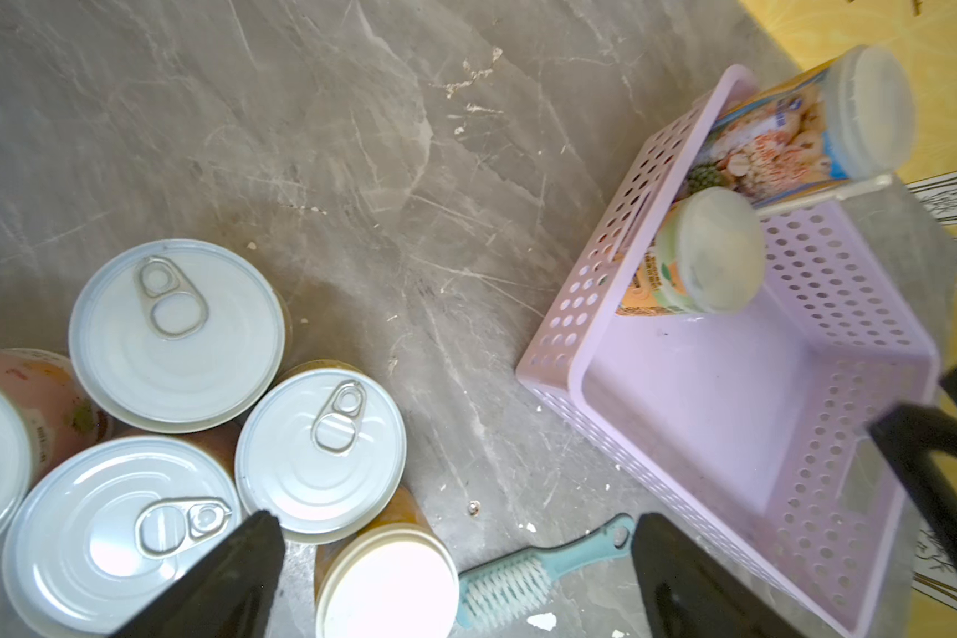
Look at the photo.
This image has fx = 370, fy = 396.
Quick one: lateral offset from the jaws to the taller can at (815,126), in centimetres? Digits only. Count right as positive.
+19.6

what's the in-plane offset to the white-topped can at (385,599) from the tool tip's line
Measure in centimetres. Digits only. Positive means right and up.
(-2.9, -8.9)

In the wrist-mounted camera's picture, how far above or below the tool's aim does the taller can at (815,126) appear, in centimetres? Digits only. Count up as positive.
+8.6

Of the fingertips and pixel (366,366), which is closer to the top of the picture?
pixel (366,366)

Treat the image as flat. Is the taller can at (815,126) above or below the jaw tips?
above

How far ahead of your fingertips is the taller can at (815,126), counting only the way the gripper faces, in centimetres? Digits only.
16.0

